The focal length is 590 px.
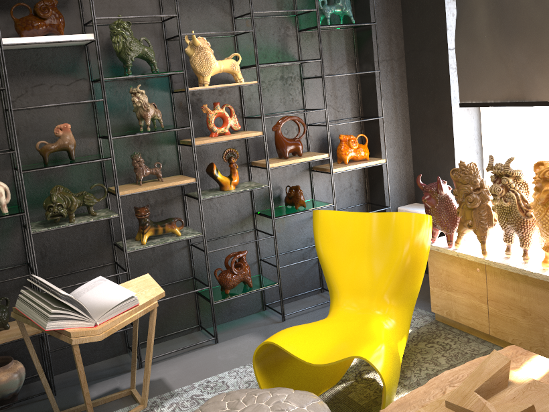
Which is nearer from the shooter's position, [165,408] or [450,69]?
[165,408]

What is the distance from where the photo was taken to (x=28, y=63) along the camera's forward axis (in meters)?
3.31

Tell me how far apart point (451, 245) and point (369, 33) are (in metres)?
1.70

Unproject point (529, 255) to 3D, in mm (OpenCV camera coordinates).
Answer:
(1393, 267, 3291)

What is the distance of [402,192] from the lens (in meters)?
4.58

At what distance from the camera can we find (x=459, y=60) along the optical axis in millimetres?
3976

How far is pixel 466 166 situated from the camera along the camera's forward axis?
3.31 meters

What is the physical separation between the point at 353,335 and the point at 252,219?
4.85 feet

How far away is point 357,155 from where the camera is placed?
4294 millimetres

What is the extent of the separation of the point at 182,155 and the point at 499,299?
2.09 m

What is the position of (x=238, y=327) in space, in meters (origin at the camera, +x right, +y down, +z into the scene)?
(-0.25, 0.81, 4.08)

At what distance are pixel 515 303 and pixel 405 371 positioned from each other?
0.69 m

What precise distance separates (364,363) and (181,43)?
2121mm

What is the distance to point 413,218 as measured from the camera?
3009 millimetres

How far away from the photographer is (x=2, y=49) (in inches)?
118

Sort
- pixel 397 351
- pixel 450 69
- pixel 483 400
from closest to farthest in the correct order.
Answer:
pixel 483 400 < pixel 397 351 < pixel 450 69

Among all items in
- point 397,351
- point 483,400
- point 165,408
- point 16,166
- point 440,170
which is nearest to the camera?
point 483,400

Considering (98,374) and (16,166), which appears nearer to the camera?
(16,166)

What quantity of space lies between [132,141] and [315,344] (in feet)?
5.62

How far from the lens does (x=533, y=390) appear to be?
239cm

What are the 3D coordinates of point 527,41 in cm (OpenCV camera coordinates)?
(150, -97, 347)

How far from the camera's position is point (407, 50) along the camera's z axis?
14.4ft

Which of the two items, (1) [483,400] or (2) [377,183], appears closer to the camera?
(1) [483,400]
